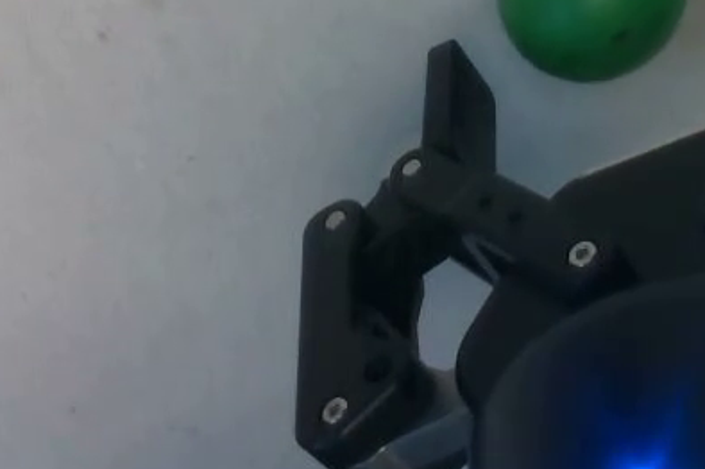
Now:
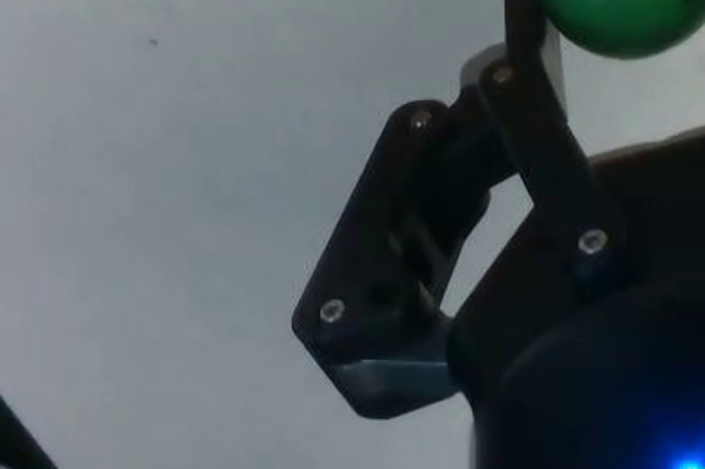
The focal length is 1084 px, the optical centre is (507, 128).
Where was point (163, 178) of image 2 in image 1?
out of view
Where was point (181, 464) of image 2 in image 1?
out of view
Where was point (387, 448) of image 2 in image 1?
out of view
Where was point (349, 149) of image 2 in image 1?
out of view
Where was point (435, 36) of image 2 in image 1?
out of view
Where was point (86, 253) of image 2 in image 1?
out of view
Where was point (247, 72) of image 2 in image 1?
out of view
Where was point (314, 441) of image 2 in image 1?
out of view
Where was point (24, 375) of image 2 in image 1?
out of view
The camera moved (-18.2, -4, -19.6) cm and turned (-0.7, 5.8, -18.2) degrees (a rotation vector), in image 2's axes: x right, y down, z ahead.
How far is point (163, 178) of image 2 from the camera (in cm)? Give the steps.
Match in image 1: out of view, so can't triangulate
Estimated depth ≈ 50.3 cm
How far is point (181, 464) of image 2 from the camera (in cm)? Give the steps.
Match in image 1: out of view, so can't triangulate
Estimated depth ≈ 64.7 cm
